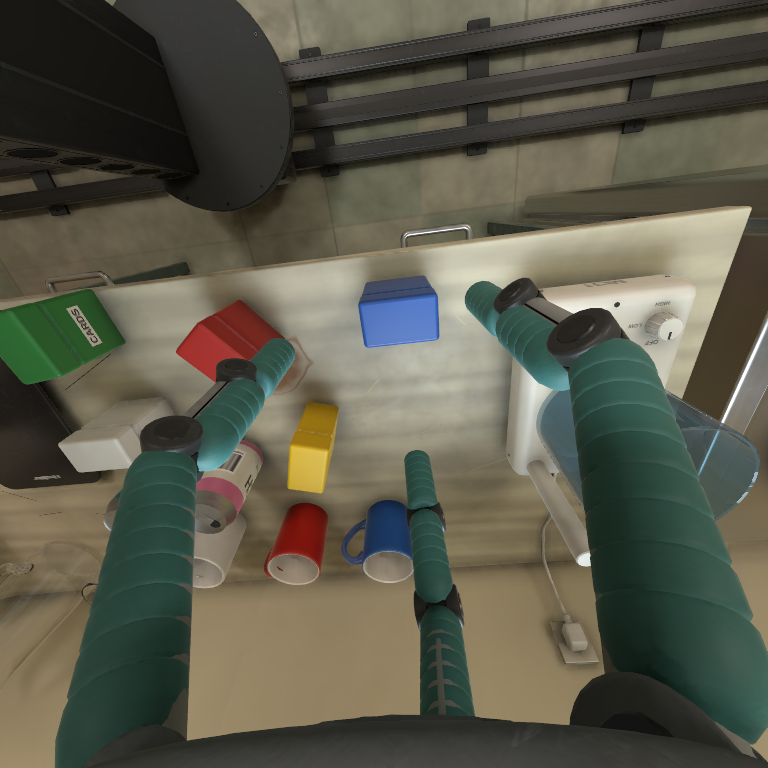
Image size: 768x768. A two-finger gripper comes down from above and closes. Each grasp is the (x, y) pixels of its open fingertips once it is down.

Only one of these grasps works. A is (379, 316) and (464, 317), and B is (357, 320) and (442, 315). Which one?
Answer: B

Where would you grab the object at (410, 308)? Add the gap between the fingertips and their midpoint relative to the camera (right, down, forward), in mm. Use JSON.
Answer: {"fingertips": [[383, 275], [407, 345]], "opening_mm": 75, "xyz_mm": [12, -72, 324]}

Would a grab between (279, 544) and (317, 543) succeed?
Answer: No

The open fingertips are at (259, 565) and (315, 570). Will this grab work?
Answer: No

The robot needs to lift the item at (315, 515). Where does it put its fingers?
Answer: [[269, 545], [326, 556]]

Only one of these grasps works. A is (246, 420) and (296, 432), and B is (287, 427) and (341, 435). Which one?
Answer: B

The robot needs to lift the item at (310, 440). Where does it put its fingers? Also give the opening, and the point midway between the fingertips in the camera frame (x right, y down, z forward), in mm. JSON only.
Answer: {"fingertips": [[285, 449], [338, 456]], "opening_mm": 67, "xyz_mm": [-91, 88, 411]}

